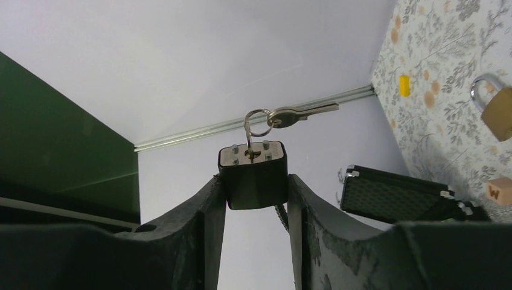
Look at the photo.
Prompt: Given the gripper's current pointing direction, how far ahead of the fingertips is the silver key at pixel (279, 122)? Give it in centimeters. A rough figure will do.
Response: 1 cm

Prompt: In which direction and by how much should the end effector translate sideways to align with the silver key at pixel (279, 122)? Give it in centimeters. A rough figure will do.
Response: right: 1 cm

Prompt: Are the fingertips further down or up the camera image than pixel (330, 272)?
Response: up

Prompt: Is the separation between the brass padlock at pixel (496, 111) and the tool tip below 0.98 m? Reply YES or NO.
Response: YES

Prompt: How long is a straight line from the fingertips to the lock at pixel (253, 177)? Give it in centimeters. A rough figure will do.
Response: 2 cm

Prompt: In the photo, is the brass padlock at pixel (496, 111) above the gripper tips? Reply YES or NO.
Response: YES

